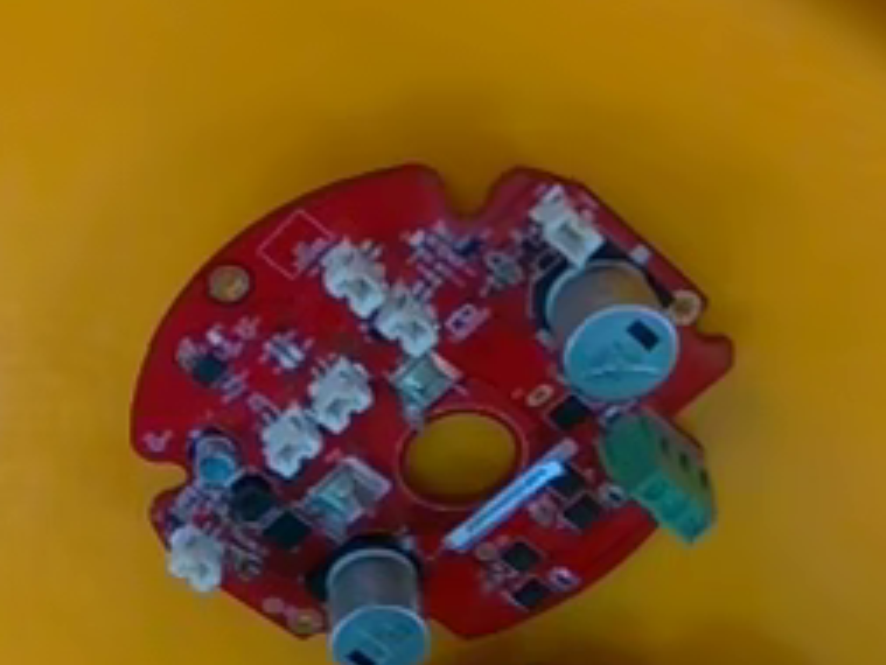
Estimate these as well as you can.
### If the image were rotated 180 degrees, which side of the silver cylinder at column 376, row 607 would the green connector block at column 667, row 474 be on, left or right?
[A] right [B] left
B

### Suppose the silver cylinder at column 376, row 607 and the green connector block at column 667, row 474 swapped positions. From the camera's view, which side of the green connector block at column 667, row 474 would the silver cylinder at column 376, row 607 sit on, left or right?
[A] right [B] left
A

